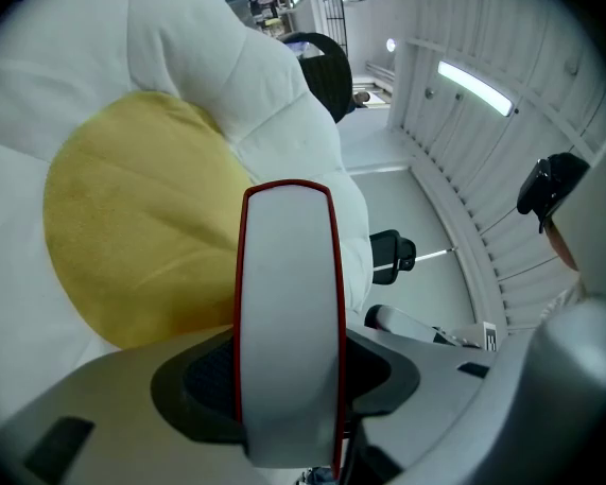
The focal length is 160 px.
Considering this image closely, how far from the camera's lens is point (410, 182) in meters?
2.713

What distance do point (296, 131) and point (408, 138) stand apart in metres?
4.014

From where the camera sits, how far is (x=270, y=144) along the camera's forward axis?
317mm

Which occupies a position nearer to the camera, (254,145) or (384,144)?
(254,145)

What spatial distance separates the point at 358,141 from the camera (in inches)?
119.67

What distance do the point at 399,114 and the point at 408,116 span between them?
199 millimetres

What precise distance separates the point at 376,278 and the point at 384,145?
302.4cm

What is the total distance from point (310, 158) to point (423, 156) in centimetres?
361.9

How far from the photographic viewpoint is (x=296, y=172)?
1.242 feet

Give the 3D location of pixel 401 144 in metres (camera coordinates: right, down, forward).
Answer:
(2.164, -2.084, 2.905)

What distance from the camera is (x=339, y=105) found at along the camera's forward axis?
0.660 metres

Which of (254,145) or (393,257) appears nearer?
(254,145)

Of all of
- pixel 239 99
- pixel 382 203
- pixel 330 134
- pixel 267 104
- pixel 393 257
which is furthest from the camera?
pixel 382 203

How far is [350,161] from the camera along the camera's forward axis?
2840mm

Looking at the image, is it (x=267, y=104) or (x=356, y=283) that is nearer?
(x=267, y=104)

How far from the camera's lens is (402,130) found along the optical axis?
9.859 ft

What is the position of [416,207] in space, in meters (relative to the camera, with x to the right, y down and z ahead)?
(1.989, -0.603, 2.503)

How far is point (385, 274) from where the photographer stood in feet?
4.295

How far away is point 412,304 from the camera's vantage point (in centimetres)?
196.5

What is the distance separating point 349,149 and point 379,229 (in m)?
1.797

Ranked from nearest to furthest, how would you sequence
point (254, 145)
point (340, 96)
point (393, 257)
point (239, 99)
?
1. point (239, 99)
2. point (254, 145)
3. point (340, 96)
4. point (393, 257)

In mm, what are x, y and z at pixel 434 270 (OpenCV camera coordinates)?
(1994, 414, 2083)

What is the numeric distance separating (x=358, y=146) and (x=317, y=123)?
329.8cm
